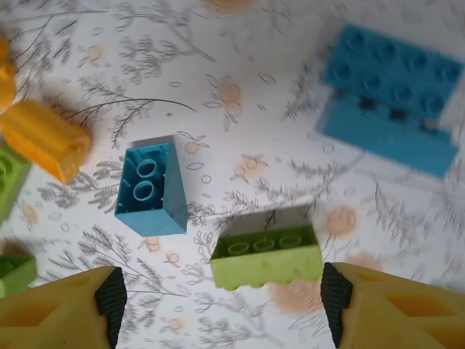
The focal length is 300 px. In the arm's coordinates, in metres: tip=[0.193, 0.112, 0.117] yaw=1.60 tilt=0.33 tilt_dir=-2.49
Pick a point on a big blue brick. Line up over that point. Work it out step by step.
Big blue brick: at (387, 108)
Spot straight below the gripper: (253, 189)
Offset right in the image ≈ 0.070 m
Offset up in the image ≈ 0.050 m
Image right, in the arm's axes = (cos(yaw), sin(yaw)) = (cos(1.60), sin(1.60)) = (-0.029, 1.000)
Image up, in the arm's axes = (-sin(yaw), cos(yaw)) = (-1.000, -0.029)
Move = offset right × image right + offset up × image up = 0.070 × (-0.029, 1.000) + 0.050 × (-1.000, -0.029) = (-0.052, 0.069) m
Goal = tip + move = (0.193, 0.112) + (-0.052, 0.069) = (0.141, 0.181) m
Length of the move = √((-0.052)² + 0.069²) = 0.086 m
Lined up already (within 0.02 m)? 0.086 ≥ 0.02, so no
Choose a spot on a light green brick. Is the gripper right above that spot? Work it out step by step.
Light green brick: at (265, 248)
Spot straight below the gripper: (253, 189)
Offset right in the image ≈ 0.009 m
Offset up in the image ≈ -0.030 m
Image right, in the arm's axes = (cos(yaw), sin(yaw)) = (cos(1.60), sin(1.60)) = (-0.029, 1.000)
Image up, in the arm's axes = (-sin(yaw), cos(yaw)) = (-1.000, -0.029)
Move = offset right × image right + offset up × image up = 0.009 × (-0.029, 1.000) + (-0.030) × (-1.000, -0.029) = (0.030, 0.010) m
Goal = tip + move = (0.193, 0.112) + (0.030, 0.010) = (0.223, 0.122) m
Length of the move = √(0.030² + 0.010²) = 0.032 m
Lined up (within 0.02 m)? 0.032 ≥ 0.02, so no
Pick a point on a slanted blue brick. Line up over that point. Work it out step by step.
Slanted blue brick: at (149, 188)
Spot straight below the gripper: (253, 189)
Offset right in the image ≈ -0.062 m
Offset up in the image ≈ 0.005 m
Image right, in the arm's axes = (cos(yaw), sin(yaw)) = (cos(1.60), sin(1.60)) = (-0.029, 1.000)
Image up, in the arm's axes = (-sin(yaw), cos(yaw)) = (-1.000, -0.029)
Move = offset right × image right + offset up × image up = -0.062 × (-0.029, 1.000) + 0.005 × (-1.000, -0.029) = (-0.003, -0.062) m
Goal = tip + move = (0.193, 0.112) + (-0.003, -0.062) = (0.190, 0.050) m
Length of the move = √((-0.003)² + (-0.062)²) = 0.062 m
Lined up already (within 0.02 m)? 0.062 ≥ 0.02, so no
